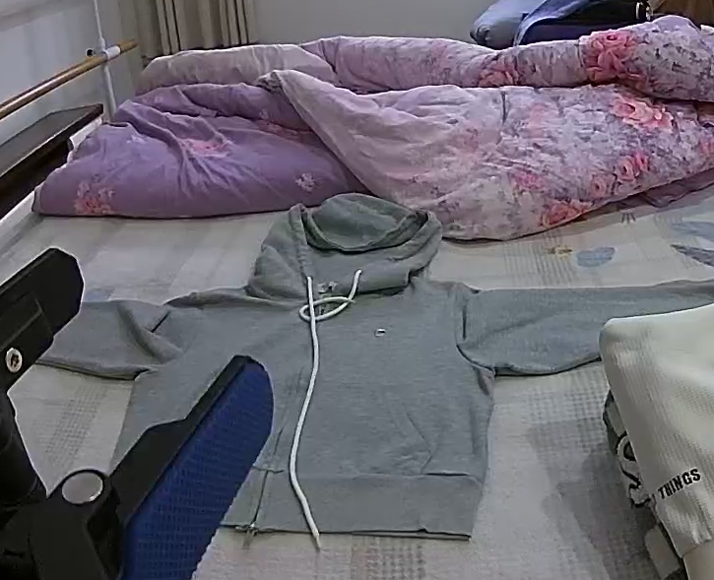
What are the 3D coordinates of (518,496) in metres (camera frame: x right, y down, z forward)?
(0.151, 0.211, 0.572)

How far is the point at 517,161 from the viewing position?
1009mm

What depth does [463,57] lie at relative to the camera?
1.38 meters

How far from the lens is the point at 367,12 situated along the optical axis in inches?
130.09

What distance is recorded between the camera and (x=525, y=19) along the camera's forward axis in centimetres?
236.6

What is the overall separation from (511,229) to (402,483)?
1.757 feet

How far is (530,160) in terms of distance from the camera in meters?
1.00

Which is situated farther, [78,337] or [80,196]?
[80,196]

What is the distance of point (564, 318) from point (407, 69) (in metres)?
0.94

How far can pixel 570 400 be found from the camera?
66.6cm

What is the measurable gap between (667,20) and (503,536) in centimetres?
103.9

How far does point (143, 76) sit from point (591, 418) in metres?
1.70

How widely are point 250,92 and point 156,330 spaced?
77.7 cm

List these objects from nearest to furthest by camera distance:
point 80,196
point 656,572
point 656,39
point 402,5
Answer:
point 656,572 < point 656,39 < point 80,196 < point 402,5

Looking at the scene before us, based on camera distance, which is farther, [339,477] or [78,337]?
[78,337]

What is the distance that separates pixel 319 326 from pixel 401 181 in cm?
35.4

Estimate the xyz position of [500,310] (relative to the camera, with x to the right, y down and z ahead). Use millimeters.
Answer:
(200, 30, 837)

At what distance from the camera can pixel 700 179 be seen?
1.02m

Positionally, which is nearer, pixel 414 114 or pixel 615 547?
pixel 615 547

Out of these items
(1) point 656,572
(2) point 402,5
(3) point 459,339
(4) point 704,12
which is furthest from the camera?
(2) point 402,5

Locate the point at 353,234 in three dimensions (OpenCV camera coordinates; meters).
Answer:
(-0.007, -0.093, 1.040)

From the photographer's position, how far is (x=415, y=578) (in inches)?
20.41

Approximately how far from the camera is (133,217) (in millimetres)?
1260
